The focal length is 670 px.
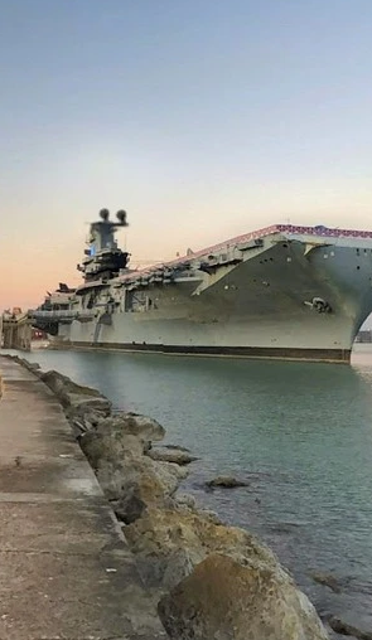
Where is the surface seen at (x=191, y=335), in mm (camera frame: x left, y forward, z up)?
(-375, 49811, -1135)

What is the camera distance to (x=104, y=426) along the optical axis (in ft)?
38.8

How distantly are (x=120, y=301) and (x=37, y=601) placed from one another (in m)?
53.8

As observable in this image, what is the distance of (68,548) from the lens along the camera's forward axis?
4203mm

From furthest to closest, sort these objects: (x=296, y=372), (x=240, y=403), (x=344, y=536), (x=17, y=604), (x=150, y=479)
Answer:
(x=296, y=372) > (x=240, y=403) > (x=344, y=536) > (x=150, y=479) > (x=17, y=604)

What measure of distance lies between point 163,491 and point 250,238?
103 feet

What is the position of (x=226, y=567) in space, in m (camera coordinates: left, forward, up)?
(-0.23, 3.96, -1.40)

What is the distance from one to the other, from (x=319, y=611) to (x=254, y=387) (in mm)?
22610

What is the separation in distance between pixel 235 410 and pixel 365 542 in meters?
13.4

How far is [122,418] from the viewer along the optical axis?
14.9 meters

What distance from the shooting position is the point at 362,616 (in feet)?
20.8

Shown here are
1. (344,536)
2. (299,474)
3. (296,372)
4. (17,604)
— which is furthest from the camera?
(296,372)

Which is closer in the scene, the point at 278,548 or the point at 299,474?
the point at 278,548

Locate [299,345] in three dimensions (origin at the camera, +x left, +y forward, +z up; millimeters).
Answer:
(-7486, 44447, -1670)

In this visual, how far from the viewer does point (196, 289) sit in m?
44.1

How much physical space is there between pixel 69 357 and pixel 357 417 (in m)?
48.6

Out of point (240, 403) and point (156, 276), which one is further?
point (156, 276)

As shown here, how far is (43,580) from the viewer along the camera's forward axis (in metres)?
3.65

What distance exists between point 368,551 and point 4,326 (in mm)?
51021

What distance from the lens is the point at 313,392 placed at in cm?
2742

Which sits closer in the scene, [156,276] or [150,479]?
[150,479]

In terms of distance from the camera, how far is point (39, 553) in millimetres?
4073

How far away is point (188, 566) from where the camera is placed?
5184 mm
